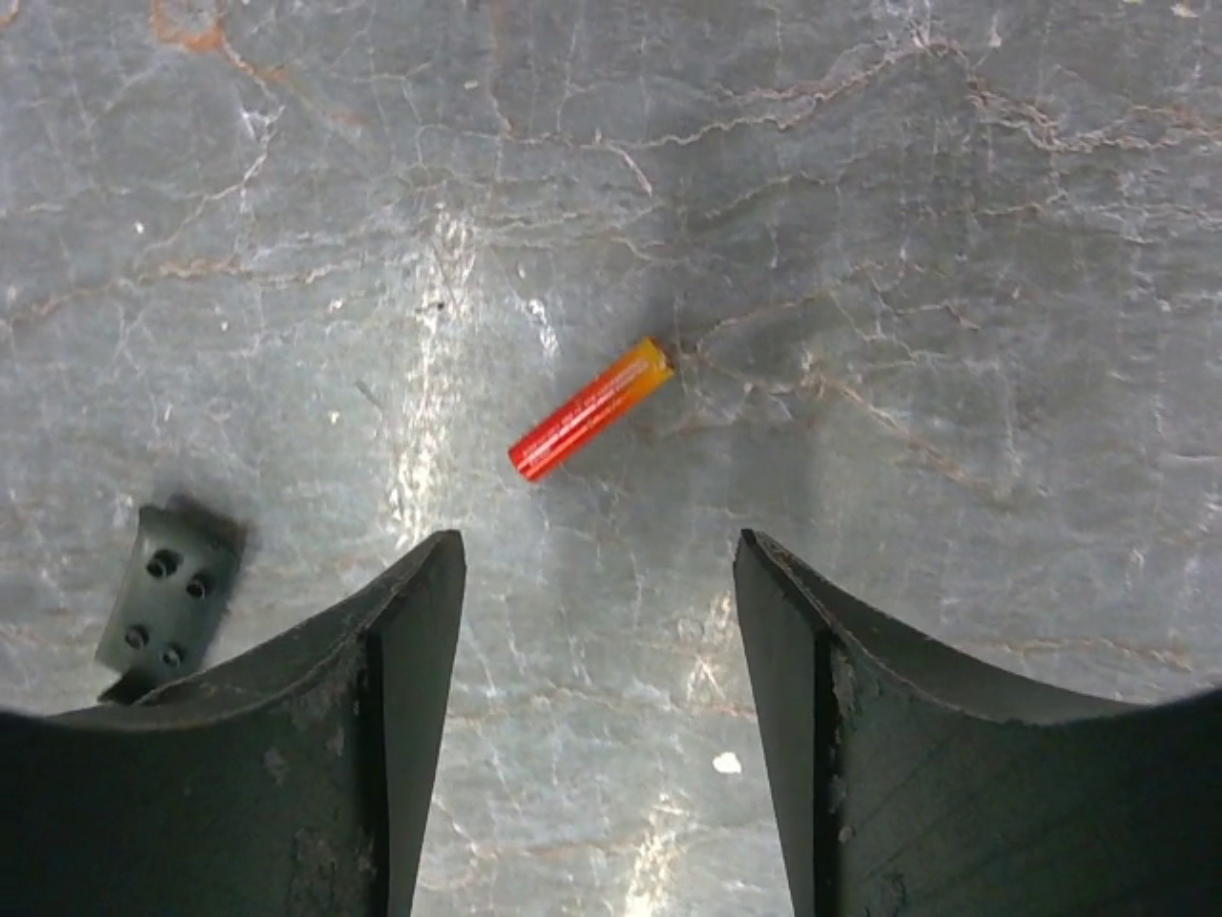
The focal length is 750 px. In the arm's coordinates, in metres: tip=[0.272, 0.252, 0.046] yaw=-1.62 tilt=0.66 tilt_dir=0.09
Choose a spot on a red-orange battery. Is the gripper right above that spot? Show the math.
Red-orange battery: at (589, 409)
Spot straight below the gripper: (612, 502)
Gap right in the image ~ -0.004 m
Gap up in the image ~ 0.025 m
Image right, in the arm's axes = (cos(yaw), sin(yaw)) = (cos(-1.62), sin(-1.62)) = (-0.049, -0.999)
Image up, in the arm's axes = (-sin(yaw), cos(yaw)) = (0.999, -0.049)
Move = gap right * image right + gap up * image up = -0.004 * (-0.049, -0.999) + 0.025 * (0.999, -0.049) = (0.025, 0.003) m
Goal = tip + move = (0.272, 0.252) + (0.025, 0.003) = (0.297, 0.255) m
Distance to move = sqrt(0.025**2 + 0.003**2) = 0.025 m
Lined up (within 0.02 m)? 0.025 >= 0.02, so no
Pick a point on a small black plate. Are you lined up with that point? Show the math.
Small black plate: at (163, 602)
Spot straight below the gripper: (612, 502)
Gap right in the image ~ -0.120 m
Gap up in the image ~ -0.029 m
Image right, in the arm's axes = (cos(yaw), sin(yaw)) = (cos(-1.62), sin(-1.62)) = (-0.049, -0.999)
Image up, in the arm's axes = (-sin(yaw), cos(yaw)) = (0.999, -0.049)
Move = gap right * image right + gap up * image up = -0.120 * (-0.049, -0.999) + (-0.029) * (0.999, -0.049) = (-0.023, 0.121) m
Goal = tip + move = (0.272, 0.252) + (-0.023, 0.121) = (0.249, 0.373) m
Distance to move = sqrt((-0.023)**2 + 0.121**2) = 0.123 m
Lined up (within 0.02 m)? 0.123 >= 0.02, so no
